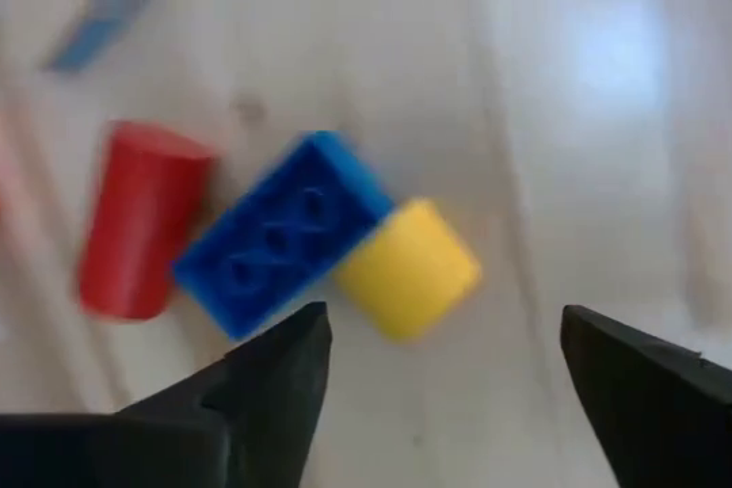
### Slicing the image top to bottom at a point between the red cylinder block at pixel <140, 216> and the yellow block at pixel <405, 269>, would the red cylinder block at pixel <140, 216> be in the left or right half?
Left

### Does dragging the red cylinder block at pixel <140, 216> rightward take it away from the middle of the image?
No

